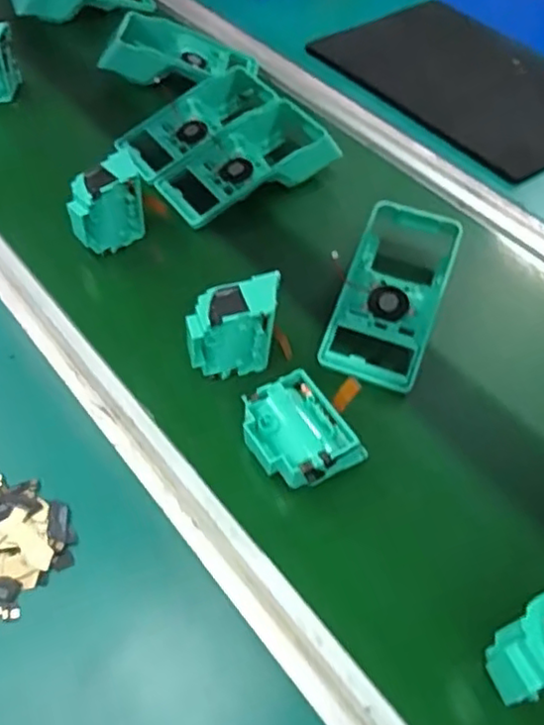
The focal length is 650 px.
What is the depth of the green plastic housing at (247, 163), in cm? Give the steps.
Edges: (176, 212), (320, 124)
Physical span ~ 17.2 cm
Apparent span = sqrt((320 - 176)**2 + (212 - 124)**2) = 169 px
Distance = focal length * physical span / apparent span = 650 * 17.2 / 169 = 66.2 cm
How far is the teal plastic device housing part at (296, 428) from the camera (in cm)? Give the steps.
Edges: (263, 385), (326, 480)
Physical span ~ 8.2 cm
Apparent span = sqrt((326 - 263)**2 + (480 - 385)**2) = 114 px
Distance = focal length * physical span / apparent span = 650 * 8.2 / 114 = 46.8 cm
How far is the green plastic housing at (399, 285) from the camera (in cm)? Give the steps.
Edges: (419, 210), (361, 381)
Physical span ~ 15.6 cm
Apparent span = sqrt((419 - 361)**2 + (381 - 210)**2) = 181 px
Distance = focal length * physical span / apparent span = 650 * 15.6 / 181 = 56.0 cm
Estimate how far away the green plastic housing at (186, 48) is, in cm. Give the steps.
Edges: (121, 20), (257, 74)
Physical span ~ 17.8 cm
Apparent span = sqrt((257 - 121)**2 + (74 - 20)**2) = 146 px
Distance = focal length * physical span / apparent span = 650 * 17.8 / 146 = 79.2 cm
